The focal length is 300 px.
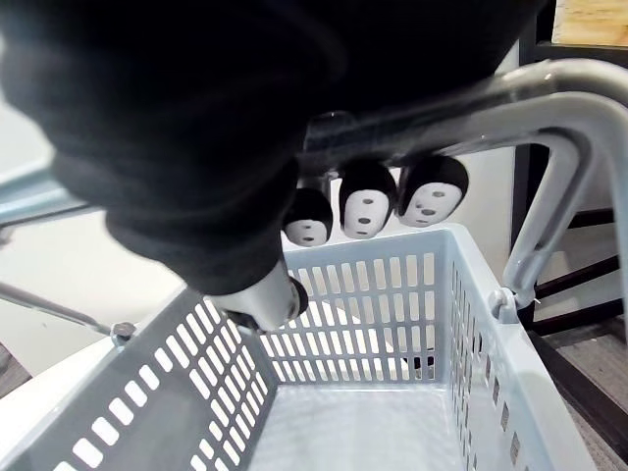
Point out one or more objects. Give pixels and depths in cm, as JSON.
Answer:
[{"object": "basket handle", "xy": [530, 92], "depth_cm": 5.4}]

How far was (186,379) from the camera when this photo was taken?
25.4 cm

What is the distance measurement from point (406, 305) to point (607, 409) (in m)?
0.661

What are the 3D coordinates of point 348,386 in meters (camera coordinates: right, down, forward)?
(0.051, 0.169, 0.357)

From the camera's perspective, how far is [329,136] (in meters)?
0.067

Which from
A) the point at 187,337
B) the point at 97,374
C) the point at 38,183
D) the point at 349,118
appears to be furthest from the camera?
the point at 187,337

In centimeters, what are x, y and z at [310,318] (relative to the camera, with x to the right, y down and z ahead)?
(0.5, 8.0, 32.7)

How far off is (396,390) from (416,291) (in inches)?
5.16

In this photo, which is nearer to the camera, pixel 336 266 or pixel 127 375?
pixel 127 375

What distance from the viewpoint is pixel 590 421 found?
1.898 feet

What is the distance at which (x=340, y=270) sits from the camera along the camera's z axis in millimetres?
287

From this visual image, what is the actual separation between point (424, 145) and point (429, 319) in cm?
27.5

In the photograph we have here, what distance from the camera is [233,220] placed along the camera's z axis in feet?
0.217

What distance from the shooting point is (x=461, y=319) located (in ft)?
0.716

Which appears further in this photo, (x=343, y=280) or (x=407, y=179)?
(x=343, y=280)

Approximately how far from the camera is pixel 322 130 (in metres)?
0.067

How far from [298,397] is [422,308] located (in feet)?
0.629

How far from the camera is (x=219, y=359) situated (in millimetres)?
294
